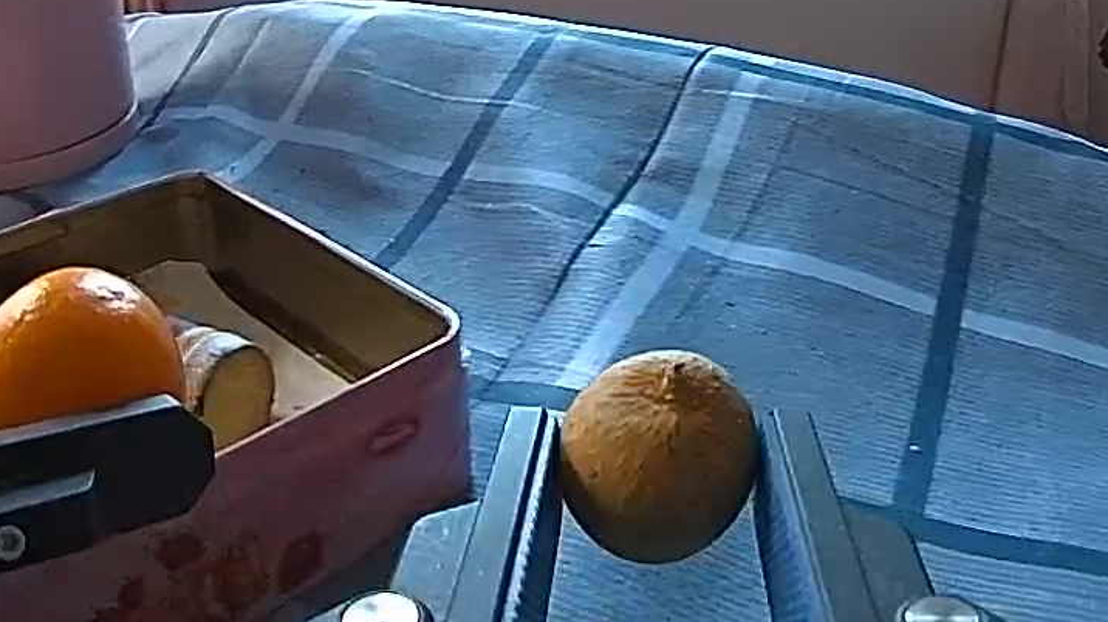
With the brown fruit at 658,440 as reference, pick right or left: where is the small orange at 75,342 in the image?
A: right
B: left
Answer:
B: left
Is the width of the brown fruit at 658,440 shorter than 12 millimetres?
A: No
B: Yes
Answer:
A: No
